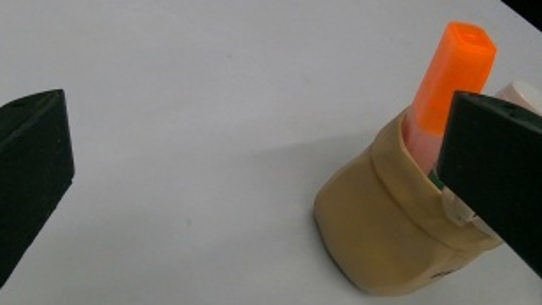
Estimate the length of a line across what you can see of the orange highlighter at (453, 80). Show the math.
Physical span ≈ 6.0 cm
Edge pixels: (417, 162), (478, 27)
Span in the image = √((478 - 417)² + (162 - 27)²) = 148 px
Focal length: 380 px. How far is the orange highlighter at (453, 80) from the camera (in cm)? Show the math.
Depth = focal length × physical span / span in the image = 380 × 6.0 / 148 = 15.4 cm
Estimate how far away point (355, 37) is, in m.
0.366
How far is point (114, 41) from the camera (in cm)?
27.3
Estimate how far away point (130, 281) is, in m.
0.172
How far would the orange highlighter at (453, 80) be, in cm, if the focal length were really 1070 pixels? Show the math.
Depth = focal length × physical span / span in the image = 1070 × 6.0 / 148 = 43.4 cm
